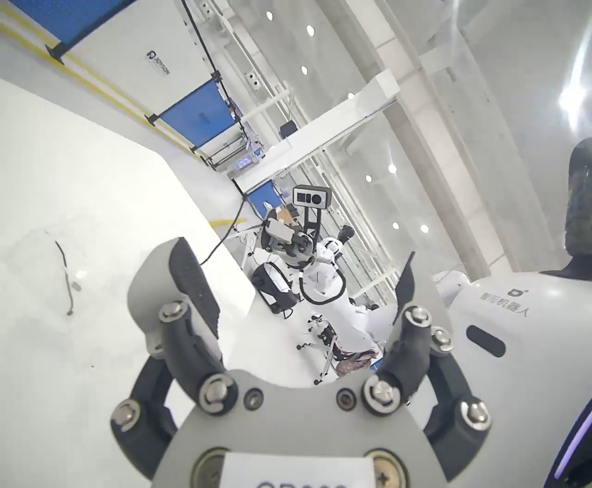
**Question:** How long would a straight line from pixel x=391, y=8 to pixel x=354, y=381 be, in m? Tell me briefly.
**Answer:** The distance of pixel x=391, y=8 from pixel x=354, y=381 is about 4.98 m.

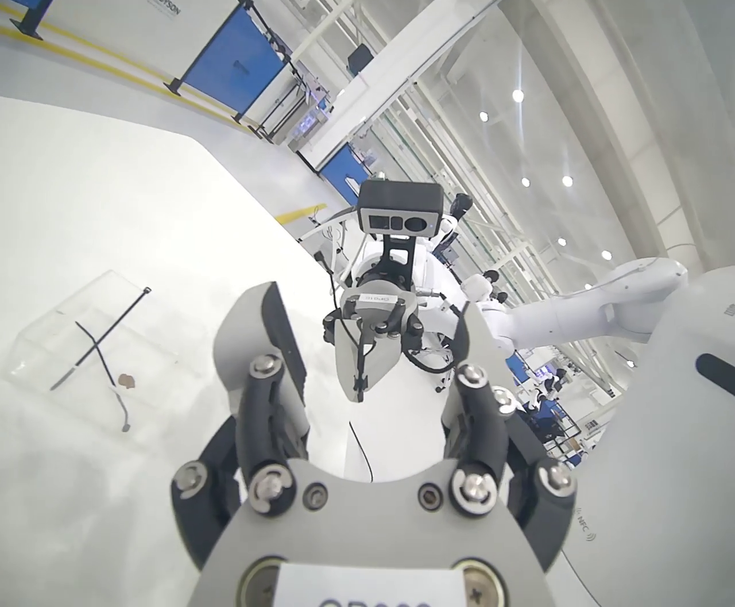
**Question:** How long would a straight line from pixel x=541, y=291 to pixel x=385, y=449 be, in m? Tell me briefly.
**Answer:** The distance of pixel x=541, y=291 from pixel x=385, y=449 is about 5.05 m.

